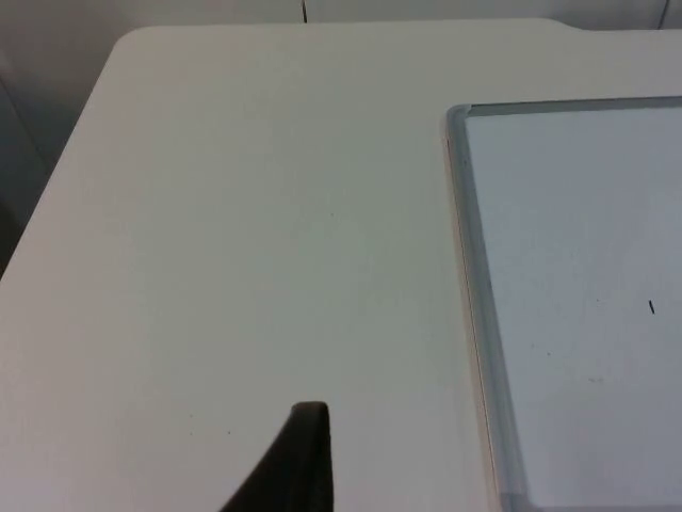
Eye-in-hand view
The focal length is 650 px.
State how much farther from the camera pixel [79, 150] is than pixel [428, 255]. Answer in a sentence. With pixel [428, 255] set to zero depth, pixel [79, 150] sits at 9.8 centimeters.
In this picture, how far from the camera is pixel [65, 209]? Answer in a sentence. Pixel [65, 209] sits 54.7 centimeters from the camera.
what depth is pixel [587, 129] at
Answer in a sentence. From the lens, pixel [587, 129] is about 58.7 centimeters away.
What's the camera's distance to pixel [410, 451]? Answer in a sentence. Looking through the camera, pixel [410, 451] is about 39.7 centimeters away.
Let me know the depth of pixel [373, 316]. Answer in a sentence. Looking through the camera, pixel [373, 316] is about 46.4 centimeters away.
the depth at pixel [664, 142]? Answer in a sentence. Pixel [664, 142] appears at a camera distance of 57.0 centimeters.
